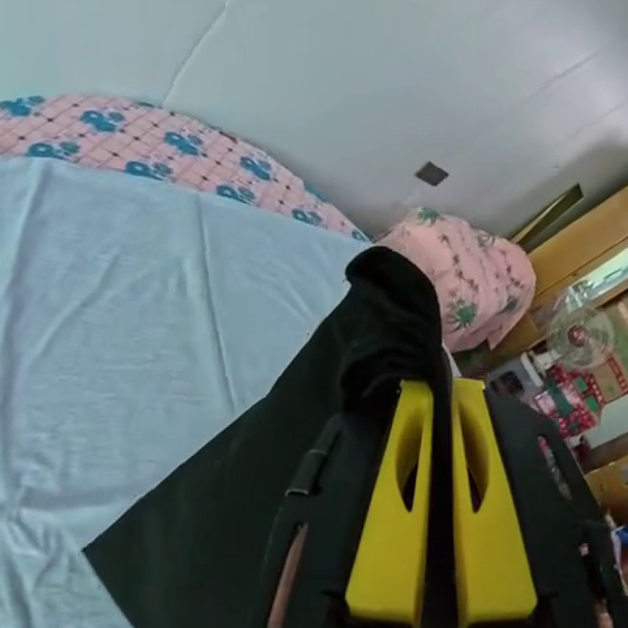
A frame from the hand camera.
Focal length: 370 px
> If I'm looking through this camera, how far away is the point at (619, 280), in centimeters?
About 217 centimetres
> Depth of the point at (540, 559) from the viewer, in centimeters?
About 5 centimetres
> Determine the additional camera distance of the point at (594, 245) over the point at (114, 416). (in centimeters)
About 181 centimetres
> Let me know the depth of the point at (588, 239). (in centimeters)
About 230 centimetres
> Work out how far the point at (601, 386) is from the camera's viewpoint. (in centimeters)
About 210 centimetres
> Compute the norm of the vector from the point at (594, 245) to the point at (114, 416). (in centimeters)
About 306 centimetres
